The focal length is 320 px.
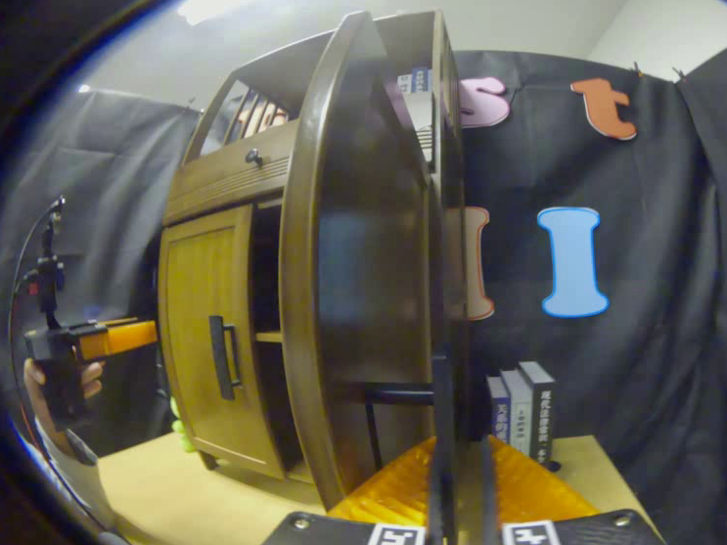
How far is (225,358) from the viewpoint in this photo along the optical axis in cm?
45.5

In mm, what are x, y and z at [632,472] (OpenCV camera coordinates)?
(705, 637, 453)

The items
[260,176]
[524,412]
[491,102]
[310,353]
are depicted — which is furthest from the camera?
[491,102]

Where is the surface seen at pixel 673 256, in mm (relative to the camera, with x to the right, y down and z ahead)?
(763, -82, 504)

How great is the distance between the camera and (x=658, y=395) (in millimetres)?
471

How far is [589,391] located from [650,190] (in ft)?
2.097

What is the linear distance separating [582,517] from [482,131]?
2.776 feet

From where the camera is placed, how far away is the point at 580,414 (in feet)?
1.768

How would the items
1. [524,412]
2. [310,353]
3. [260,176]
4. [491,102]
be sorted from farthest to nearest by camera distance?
[491,102]
[260,176]
[524,412]
[310,353]

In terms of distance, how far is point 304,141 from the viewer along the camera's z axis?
10.1 cm

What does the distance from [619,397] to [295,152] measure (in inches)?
33.28

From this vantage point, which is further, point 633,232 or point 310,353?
point 633,232

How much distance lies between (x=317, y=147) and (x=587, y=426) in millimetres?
838

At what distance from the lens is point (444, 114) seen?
1.324 ft

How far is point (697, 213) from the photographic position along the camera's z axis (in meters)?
0.484

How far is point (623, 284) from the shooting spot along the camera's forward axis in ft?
1.794

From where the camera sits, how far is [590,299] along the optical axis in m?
0.561

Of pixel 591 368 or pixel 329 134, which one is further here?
pixel 591 368

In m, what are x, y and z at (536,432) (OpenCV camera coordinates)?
(0.200, 0.223, 0.291)

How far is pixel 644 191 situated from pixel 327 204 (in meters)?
0.877

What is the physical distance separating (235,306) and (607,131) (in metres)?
1.006

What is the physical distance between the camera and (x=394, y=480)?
0.089 metres
